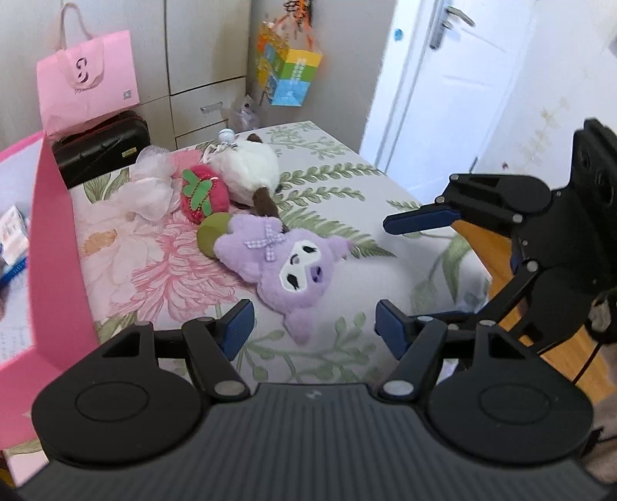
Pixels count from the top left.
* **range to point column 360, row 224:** 33.0cm
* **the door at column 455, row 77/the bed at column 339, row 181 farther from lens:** the door
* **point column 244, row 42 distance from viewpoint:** 92.5cm
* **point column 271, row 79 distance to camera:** 76.7cm
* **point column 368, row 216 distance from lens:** 34.2cm
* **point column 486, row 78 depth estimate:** 86.2cm
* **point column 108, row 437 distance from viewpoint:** 3.6cm
